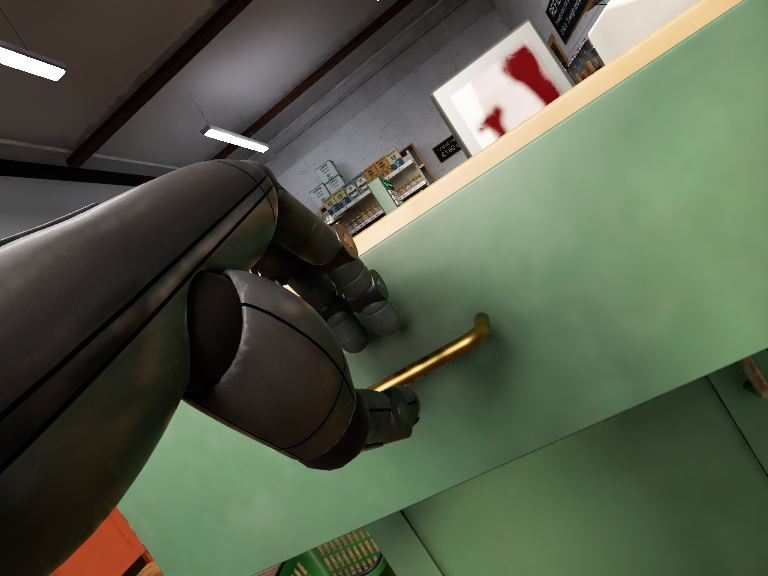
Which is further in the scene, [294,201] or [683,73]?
[683,73]

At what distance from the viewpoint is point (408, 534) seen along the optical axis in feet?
1.905

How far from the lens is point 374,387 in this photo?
0.751ft

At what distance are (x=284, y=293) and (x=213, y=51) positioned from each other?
215.34 inches

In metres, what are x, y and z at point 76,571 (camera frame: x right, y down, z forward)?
(-1.872, 1.726, 2.481)

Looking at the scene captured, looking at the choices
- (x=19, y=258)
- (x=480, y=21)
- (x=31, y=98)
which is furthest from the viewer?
(x=480, y=21)

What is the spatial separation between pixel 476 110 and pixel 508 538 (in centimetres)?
73.9

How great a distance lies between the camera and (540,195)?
0.734 feet

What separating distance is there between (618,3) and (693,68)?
24.30 inches

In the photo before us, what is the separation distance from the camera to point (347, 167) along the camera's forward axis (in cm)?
708.4

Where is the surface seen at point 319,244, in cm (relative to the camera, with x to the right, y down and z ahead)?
(-2.7, -1.8, 16.8)

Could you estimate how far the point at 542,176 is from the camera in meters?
0.222

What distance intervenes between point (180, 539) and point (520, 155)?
37.3cm

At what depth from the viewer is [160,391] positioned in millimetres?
69

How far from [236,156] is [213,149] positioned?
694mm

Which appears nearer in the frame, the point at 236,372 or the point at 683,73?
the point at 236,372

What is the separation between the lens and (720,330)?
21.7 cm

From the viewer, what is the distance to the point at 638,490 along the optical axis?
50.9 centimetres

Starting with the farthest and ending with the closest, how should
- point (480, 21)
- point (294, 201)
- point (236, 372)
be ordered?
point (480, 21), point (294, 201), point (236, 372)

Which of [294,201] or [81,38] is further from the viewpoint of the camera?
[81,38]

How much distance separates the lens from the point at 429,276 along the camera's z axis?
244 mm

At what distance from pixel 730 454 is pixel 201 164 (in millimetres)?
630

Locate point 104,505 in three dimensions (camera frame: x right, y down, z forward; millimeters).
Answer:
(-43, 33, 62)
